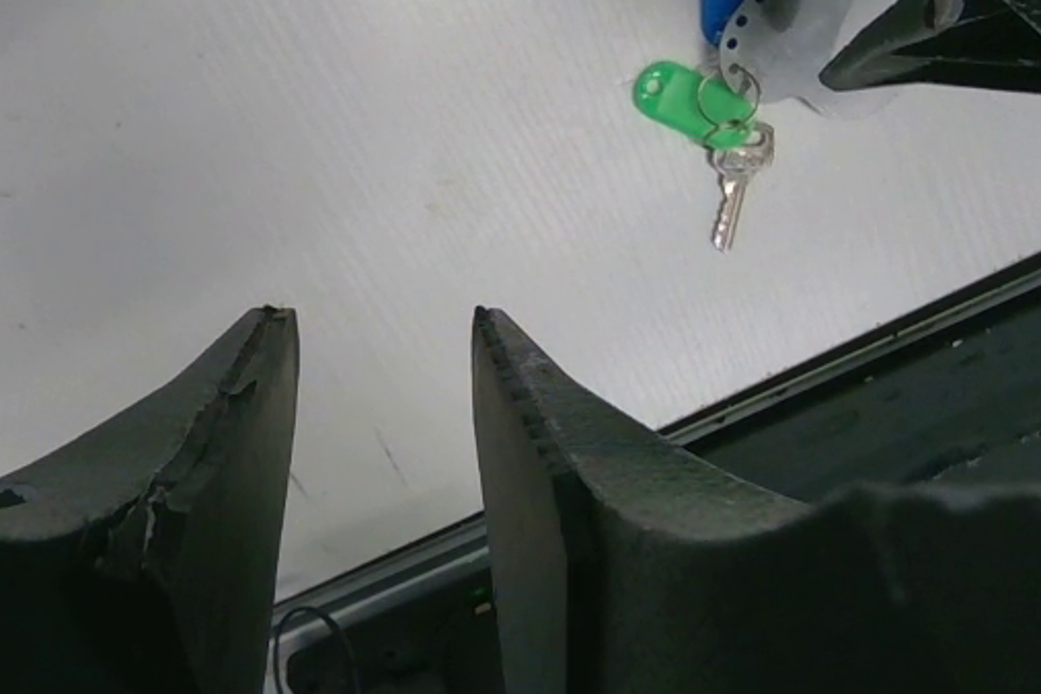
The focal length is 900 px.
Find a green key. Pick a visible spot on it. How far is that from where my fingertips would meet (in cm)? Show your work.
Where the fingertips would meet: pixel (383, 325), depth ≈ 14.9 cm
Green key: pixel (684, 99), depth ≈ 33.5 cm
Ahead = object depth - fingertip depth = 33.5 - 14.9 = 18.6 cm
Right of the fingertips ≈ 11.1 cm
Down from the fingertips ≈ -6.1 cm
Straight-line distance = sqrt(ahead^2 + right^2 + down^2) = sqrt(18.6^2 + 11.1^2 + (-6.1)^2) = 22.5 cm
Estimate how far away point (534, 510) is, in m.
0.09
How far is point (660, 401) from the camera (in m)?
0.38
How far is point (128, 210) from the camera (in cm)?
33.9
